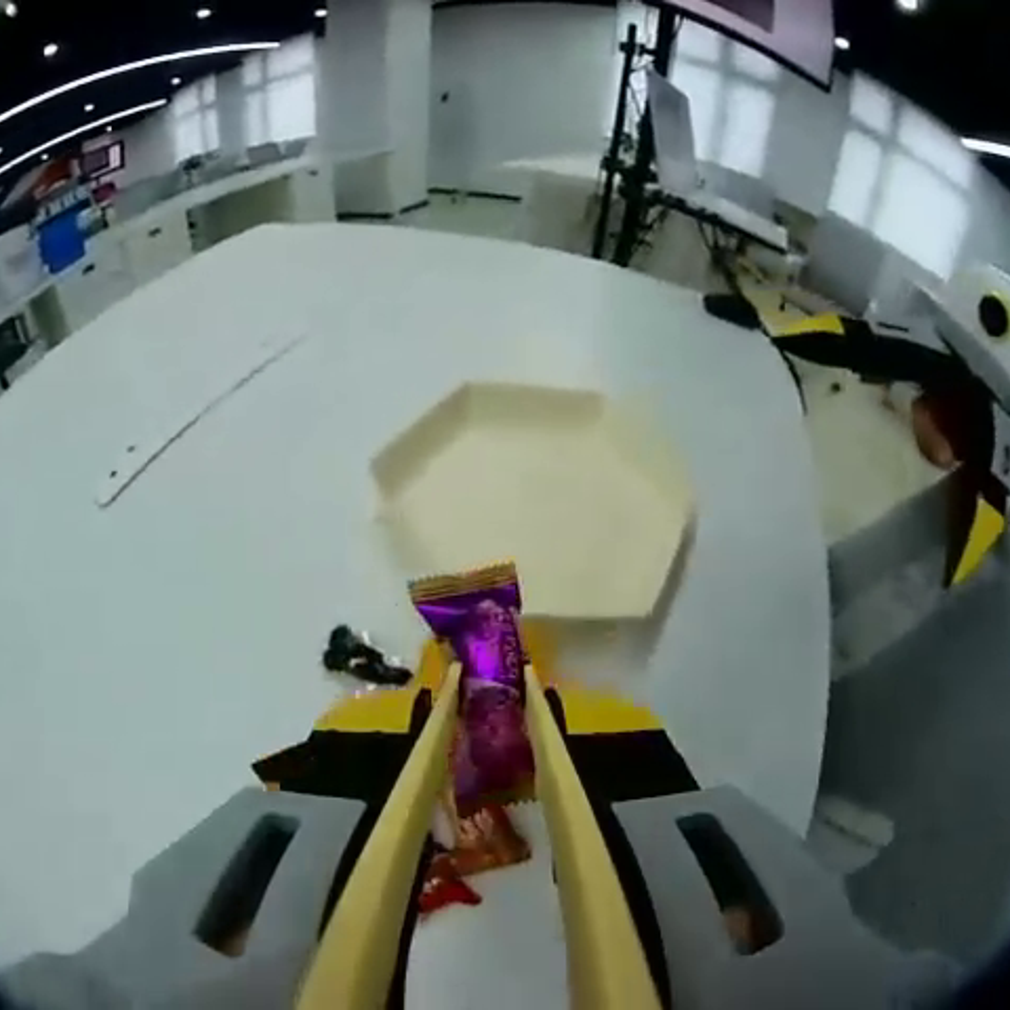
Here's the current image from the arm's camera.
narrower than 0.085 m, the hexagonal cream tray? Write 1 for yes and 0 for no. 0
